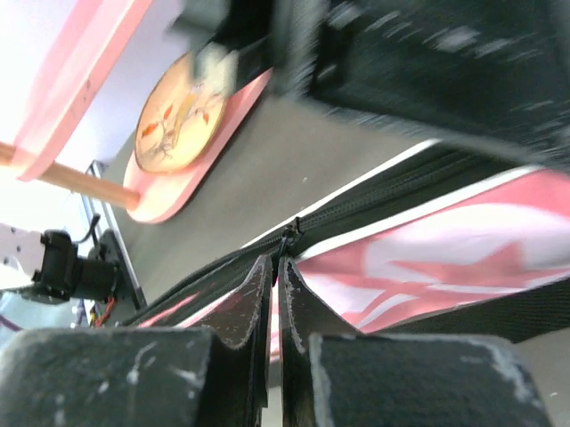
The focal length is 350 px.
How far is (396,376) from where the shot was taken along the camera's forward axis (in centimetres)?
3.2

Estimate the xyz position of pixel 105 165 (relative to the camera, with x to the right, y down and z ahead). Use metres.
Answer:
(-0.385, -0.111, 0.744)

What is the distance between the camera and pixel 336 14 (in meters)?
0.08

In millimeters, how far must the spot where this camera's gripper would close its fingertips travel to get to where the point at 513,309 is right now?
188

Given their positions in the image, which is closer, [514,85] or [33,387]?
[33,387]

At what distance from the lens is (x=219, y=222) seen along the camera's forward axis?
17.79 inches

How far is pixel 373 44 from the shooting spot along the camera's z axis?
85mm

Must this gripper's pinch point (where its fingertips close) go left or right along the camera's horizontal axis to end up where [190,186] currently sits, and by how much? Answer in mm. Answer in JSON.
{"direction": "left", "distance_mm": 125}

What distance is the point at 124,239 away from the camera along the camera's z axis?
572 mm

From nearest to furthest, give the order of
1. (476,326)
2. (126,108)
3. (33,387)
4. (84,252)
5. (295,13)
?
(33,387)
(295,13)
(476,326)
(84,252)
(126,108)

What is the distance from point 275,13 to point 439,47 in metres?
0.04

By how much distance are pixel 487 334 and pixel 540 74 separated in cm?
21.7

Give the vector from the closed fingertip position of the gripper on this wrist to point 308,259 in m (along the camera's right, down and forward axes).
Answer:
(0.014, -0.001, 0.008)

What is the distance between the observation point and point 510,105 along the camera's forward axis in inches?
3.39

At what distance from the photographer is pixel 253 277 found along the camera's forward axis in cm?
11.6

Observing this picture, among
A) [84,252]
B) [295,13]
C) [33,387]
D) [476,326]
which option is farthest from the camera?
[84,252]

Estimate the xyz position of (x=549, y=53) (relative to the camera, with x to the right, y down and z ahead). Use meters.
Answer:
(0.061, -0.038, 0.080)

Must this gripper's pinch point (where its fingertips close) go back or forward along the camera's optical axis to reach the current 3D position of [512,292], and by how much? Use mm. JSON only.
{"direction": "forward", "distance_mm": 80}

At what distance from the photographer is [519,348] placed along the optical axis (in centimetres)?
24.2

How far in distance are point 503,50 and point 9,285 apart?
1.693 feet

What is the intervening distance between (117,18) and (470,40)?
36.0 centimetres

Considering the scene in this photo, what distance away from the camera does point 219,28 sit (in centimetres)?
7.4

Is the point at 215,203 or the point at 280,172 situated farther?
the point at 215,203

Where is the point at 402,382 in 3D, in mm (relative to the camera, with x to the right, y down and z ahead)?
(11, 15, 32)

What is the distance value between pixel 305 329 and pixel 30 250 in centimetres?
46.4

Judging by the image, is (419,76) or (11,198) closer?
(419,76)

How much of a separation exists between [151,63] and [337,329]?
2.339 feet
